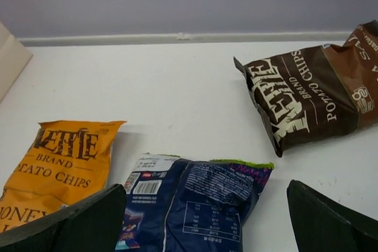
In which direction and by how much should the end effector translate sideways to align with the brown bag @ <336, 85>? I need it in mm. 162 mm right
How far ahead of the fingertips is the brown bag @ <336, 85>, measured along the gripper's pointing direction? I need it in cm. 21.7 cm
